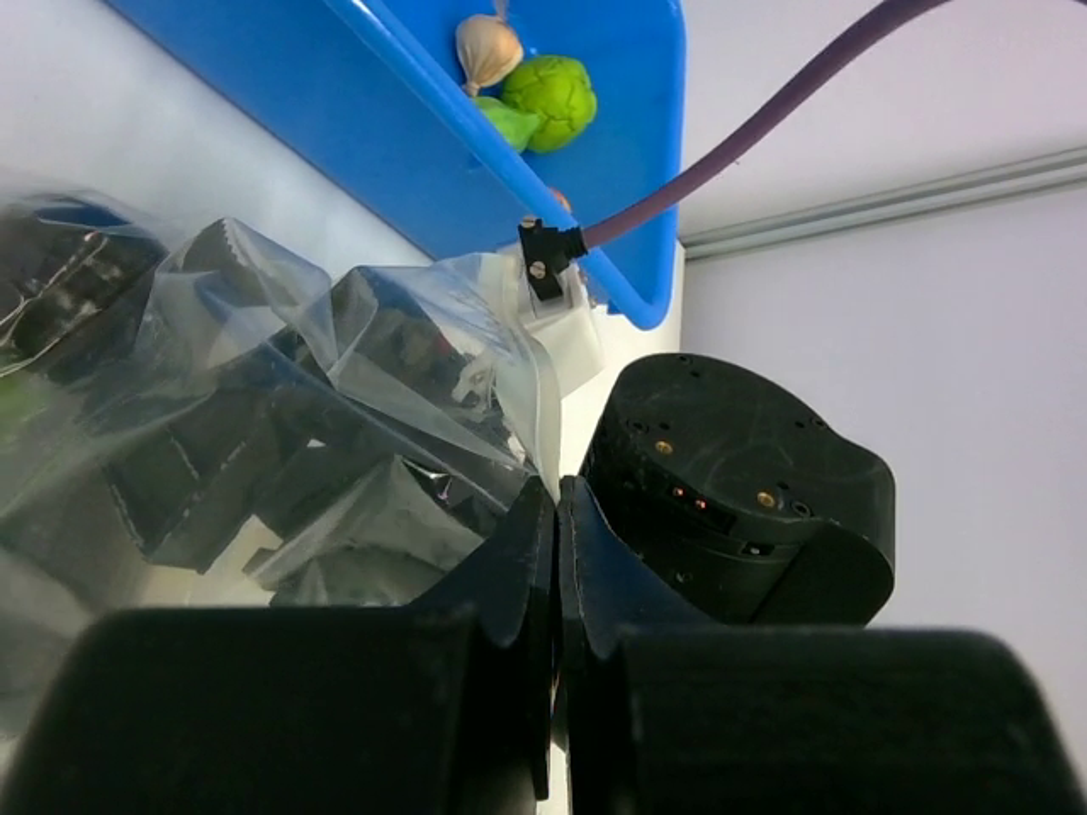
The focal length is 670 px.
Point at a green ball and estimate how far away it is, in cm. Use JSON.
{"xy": [546, 85], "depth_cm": 48.4}
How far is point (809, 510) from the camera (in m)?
0.132
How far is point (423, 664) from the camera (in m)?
0.033
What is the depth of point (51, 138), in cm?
25.8
